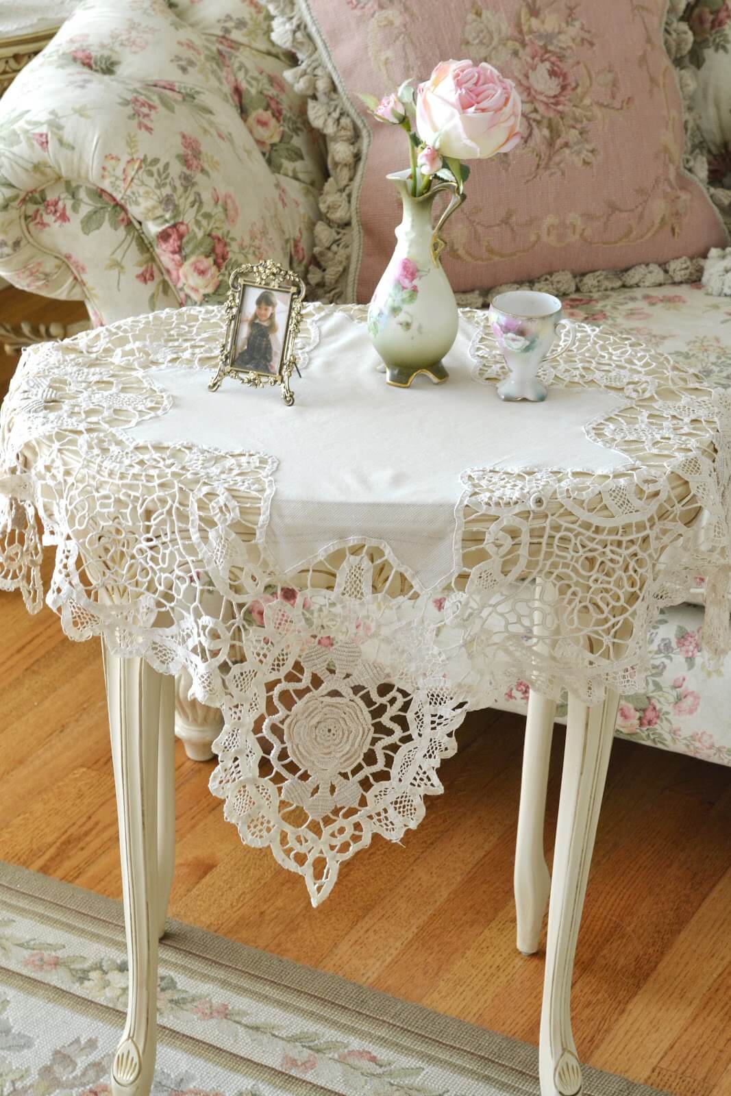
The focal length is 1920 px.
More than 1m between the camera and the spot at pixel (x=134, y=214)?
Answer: yes
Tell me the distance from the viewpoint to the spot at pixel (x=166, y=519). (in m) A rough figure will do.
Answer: approx. 1.4m
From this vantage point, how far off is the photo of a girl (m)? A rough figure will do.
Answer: approx. 1.6m
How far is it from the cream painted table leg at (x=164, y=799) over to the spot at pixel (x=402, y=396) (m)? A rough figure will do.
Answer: approx. 0.5m
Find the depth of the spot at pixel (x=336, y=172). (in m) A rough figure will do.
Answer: approx. 2.3m
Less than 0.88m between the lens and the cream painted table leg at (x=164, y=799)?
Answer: no
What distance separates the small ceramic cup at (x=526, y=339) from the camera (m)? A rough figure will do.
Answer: approx. 1.5m
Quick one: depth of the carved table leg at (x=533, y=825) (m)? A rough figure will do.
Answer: approx. 1.8m
